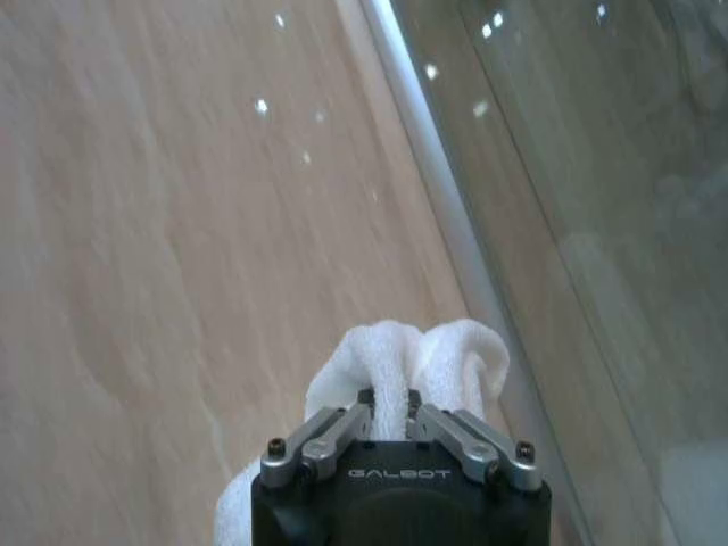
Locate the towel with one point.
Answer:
(410, 358)

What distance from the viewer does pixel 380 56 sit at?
0.500m

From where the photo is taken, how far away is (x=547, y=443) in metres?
0.433

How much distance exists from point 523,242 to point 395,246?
0.529 feet

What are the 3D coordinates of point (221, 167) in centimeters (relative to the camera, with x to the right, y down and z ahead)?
(-11.0, -6.3, 27.6)

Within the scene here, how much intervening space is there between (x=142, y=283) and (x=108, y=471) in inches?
3.06

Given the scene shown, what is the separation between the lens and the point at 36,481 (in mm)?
164

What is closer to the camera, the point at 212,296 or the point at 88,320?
the point at 88,320

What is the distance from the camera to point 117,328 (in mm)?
201

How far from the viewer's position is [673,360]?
1.236ft

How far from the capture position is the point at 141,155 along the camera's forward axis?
23.8cm

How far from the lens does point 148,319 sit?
213 mm

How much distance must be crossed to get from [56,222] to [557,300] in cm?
45.2

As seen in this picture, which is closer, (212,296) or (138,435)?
(138,435)

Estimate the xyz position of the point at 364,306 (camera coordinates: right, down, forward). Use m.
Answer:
(-0.003, 0.018, 0.335)

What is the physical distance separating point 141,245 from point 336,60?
28.2 centimetres

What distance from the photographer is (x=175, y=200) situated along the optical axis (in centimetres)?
24.5

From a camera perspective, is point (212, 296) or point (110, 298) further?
point (212, 296)
